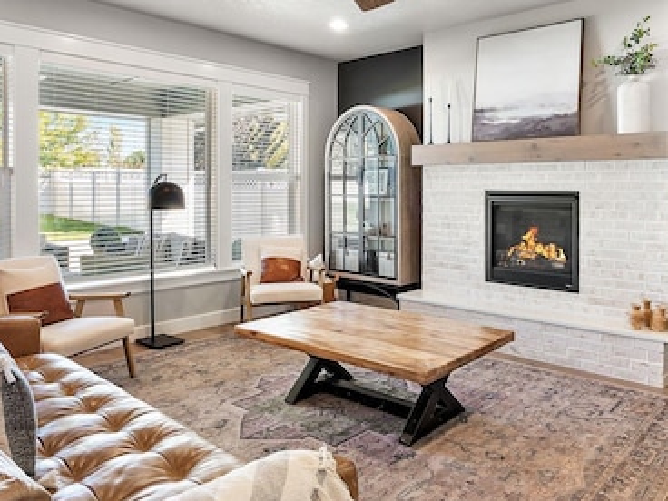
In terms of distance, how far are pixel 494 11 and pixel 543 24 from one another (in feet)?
1.33

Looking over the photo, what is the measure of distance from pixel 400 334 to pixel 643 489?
52.8 inches

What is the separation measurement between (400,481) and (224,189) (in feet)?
11.4

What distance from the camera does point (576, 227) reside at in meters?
4.00

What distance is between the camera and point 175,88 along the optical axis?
16.3 ft

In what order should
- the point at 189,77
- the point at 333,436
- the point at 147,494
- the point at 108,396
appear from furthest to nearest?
the point at 189,77
the point at 333,436
the point at 108,396
the point at 147,494

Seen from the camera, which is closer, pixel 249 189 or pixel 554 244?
pixel 554 244

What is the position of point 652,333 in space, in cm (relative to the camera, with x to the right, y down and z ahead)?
(210, 54, 354)

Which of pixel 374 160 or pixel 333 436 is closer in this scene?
pixel 333 436

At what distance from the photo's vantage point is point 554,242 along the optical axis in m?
4.17

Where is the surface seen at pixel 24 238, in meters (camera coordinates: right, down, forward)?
(-2.16, -0.11, 4.21)

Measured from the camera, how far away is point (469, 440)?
283 centimetres

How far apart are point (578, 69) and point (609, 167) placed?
76 cm

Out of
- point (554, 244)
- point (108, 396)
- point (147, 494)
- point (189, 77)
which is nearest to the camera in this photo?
point (147, 494)

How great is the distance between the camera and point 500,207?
14.7 feet

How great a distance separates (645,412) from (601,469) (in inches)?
31.2

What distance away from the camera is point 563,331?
3881 mm

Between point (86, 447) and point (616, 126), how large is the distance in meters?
3.67

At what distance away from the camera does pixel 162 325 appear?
505 centimetres

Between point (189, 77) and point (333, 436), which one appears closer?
point (333, 436)

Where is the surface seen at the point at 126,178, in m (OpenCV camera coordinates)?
(-1.69, -0.61, 4.78)

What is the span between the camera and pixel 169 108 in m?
4.94

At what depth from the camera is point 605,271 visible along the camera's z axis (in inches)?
152
